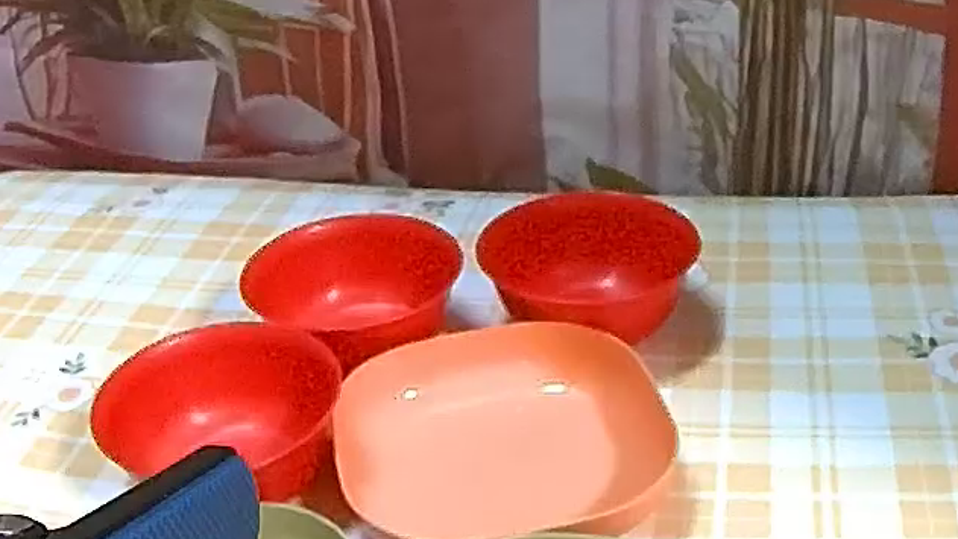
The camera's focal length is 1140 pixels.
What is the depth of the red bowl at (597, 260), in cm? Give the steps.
True size ≈ 11.3 cm
Edges: (480, 234), (681, 279)
Apparent size = √((681 − 480)² + (279 − 234)²) = 206 px
Distance from the camera = focal length × true size / apparent size = 1140 × 11.3 / 206 = 62.5 cm
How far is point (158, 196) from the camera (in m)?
0.779
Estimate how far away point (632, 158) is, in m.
0.852
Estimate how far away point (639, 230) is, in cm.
64.5
